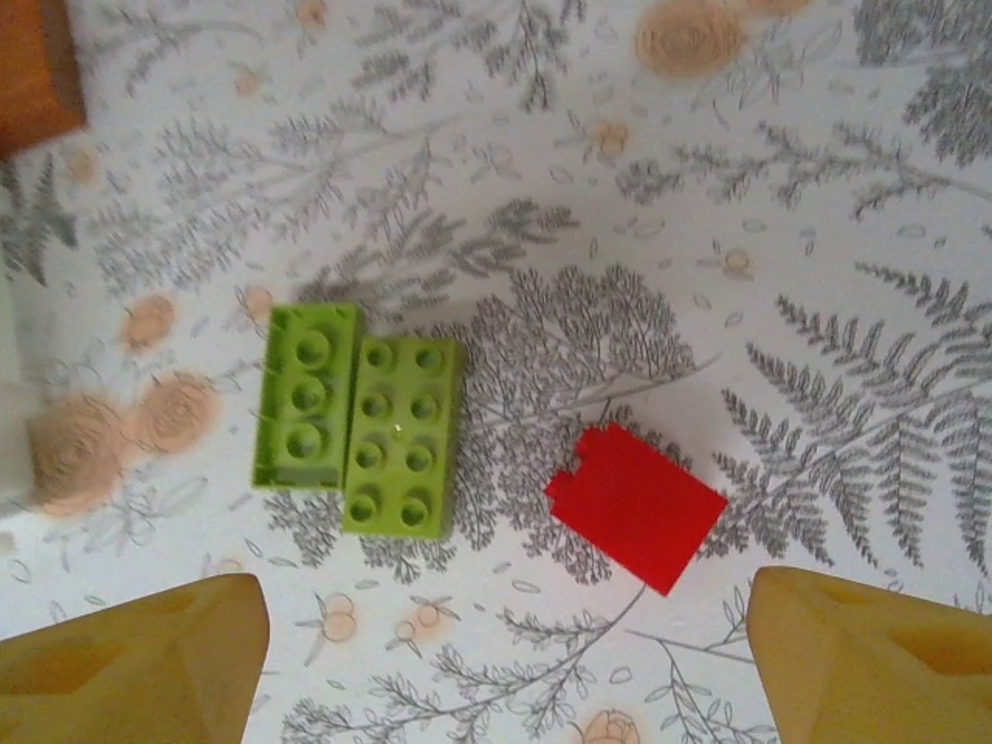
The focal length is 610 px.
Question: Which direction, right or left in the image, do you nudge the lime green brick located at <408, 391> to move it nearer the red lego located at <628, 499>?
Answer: right

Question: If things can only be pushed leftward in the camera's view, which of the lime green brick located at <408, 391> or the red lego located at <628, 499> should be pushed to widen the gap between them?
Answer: the lime green brick

